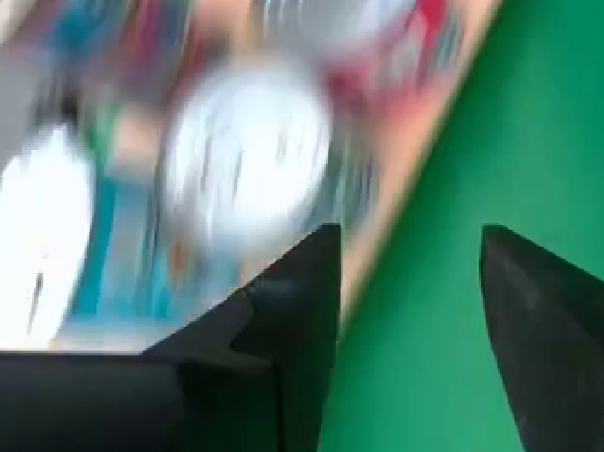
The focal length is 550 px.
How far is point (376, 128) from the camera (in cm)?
27.7
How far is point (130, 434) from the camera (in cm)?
3.6
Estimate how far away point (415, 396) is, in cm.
27.6
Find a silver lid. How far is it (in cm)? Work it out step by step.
Pixel: (244, 156)
Opposite edges: (242, 249), (250, 63)
Span in pixels = √((250 - 242)² + (249 - 63)²) = 186 px
Real span ≈ 8.1 cm
Depth = focal length · real span / span in pixels = 550 · 8.1 / 186 = 24.0 cm
